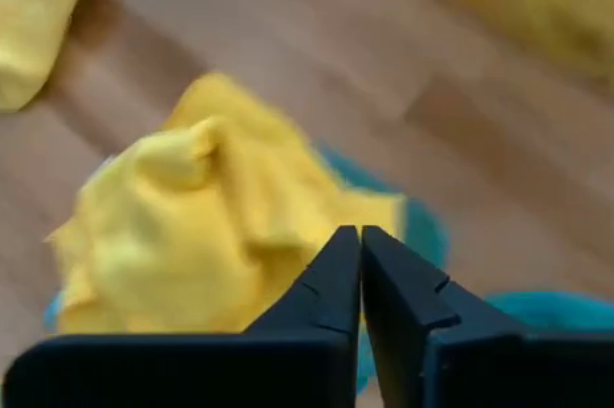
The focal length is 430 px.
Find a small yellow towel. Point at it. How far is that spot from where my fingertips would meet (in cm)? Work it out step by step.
Where the fingertips would meet: at (364, 244), depth ≈ 10.9 cm
Small yellow towel: at (212, 209), depth ≈ 19.5 cm
Forward = object depth − fingertip depth = 19.5 − 10.9 = 8.6 cm
Right of the fingertips ≈ -6.0 cm
Down from the fingertips ≈ -0.1 cm
Distance = √(forward² + right² + down²) = √(8.6² + (-6.0)² + (-0.1)²) = 10.5 cm
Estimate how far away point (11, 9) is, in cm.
26.5
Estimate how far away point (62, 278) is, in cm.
26.8
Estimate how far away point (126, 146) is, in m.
0.275
